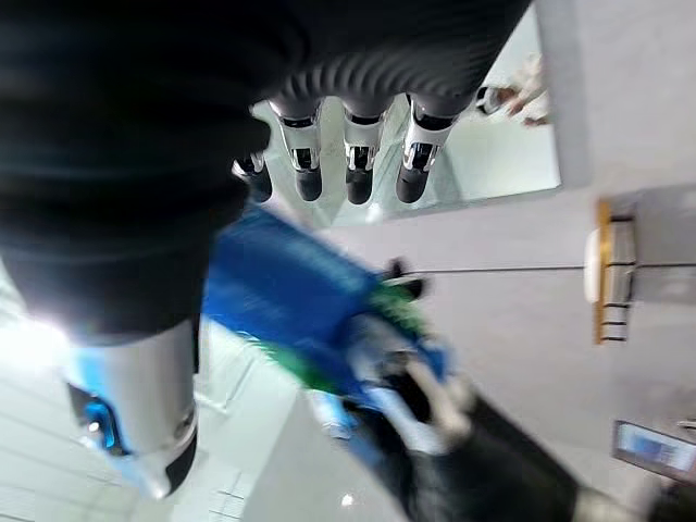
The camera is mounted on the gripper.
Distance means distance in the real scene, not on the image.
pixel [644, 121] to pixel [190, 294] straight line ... 643 mm.
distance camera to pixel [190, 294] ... 76 mm.
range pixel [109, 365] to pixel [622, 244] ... 694 mm.
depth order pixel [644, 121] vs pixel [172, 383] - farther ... Pixel [644, 121].
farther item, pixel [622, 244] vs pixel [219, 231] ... Pixel [622, 244].
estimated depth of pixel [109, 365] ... 72 mm.
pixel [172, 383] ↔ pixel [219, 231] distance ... 40 mm.
